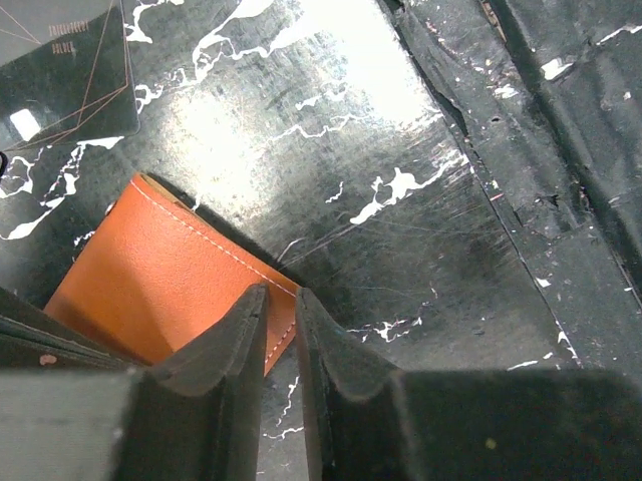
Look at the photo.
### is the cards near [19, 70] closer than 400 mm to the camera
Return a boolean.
true

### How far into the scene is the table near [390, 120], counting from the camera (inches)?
5.9

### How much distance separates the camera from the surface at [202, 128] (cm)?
15.1

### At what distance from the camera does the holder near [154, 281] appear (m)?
0.144

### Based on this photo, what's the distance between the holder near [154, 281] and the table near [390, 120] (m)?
0.098

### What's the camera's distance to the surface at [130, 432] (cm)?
3.4

